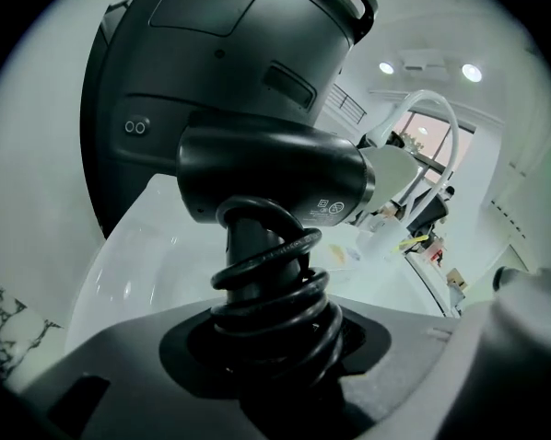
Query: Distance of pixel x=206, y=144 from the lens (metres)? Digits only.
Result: 0.067
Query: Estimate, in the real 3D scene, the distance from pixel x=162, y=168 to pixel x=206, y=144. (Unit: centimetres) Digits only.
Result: 26.9
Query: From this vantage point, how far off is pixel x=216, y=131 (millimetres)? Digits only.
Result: 68
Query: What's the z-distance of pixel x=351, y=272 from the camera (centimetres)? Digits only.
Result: 25.3
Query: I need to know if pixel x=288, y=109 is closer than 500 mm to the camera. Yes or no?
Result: Yes.
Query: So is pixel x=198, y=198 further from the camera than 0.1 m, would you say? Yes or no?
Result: No.
